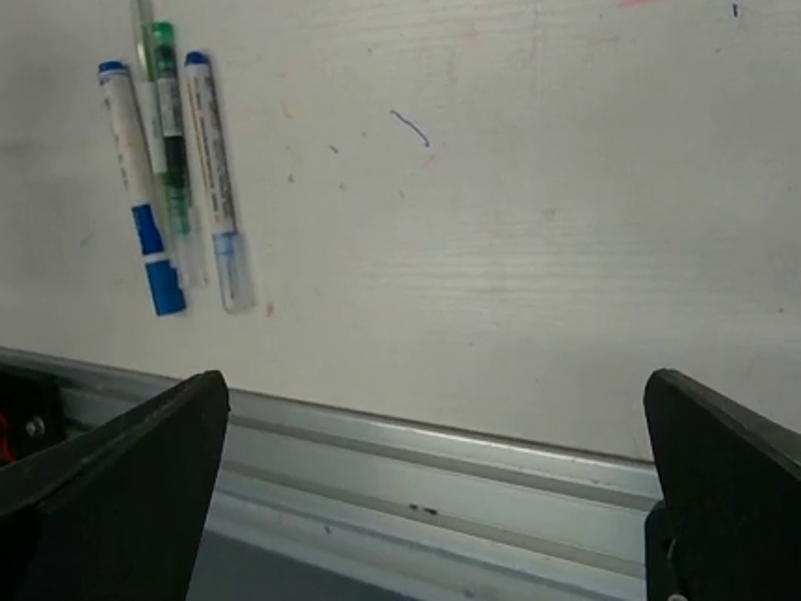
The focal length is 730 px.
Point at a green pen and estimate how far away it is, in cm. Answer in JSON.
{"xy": [177, 192], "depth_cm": 39.3}
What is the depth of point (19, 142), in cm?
47.4
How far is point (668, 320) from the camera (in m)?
0.269
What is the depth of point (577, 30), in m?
0.265
